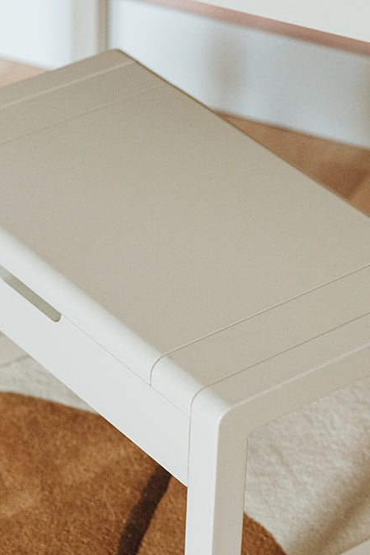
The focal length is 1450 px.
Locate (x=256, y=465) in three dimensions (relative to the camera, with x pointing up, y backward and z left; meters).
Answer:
(-0.19, -1.45, -0.07)

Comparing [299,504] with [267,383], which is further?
[299,504]

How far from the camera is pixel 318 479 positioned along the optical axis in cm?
143

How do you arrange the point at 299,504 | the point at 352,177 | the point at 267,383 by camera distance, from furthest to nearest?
the point at 352,177 > the point at 299,504 > the point at 267,383

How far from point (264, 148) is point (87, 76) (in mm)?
207

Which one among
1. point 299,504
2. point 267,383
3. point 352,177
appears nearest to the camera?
point 267,383

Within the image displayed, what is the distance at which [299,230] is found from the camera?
4.00ft

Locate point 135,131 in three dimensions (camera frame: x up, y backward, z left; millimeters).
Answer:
(134, -1336, 45)

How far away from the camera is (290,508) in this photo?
1.40 meters

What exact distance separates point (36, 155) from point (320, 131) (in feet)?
2.42

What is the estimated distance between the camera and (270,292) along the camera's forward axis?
3.77 feet

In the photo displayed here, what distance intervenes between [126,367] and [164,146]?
273 mm

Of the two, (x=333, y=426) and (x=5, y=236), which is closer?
(x=5, y=236)

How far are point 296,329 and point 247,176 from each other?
21 cm

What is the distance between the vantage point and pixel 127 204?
1.24 metres

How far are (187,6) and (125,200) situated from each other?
79 cm

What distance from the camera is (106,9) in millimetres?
1965

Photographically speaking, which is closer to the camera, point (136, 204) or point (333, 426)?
point (136, 204)

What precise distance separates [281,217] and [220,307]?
0.44 feet

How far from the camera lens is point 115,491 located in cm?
142

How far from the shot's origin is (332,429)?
59.0 inches

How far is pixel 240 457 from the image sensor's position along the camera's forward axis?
42.8 inches

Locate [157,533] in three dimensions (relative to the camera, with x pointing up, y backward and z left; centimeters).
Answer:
(-24, -137, 3)
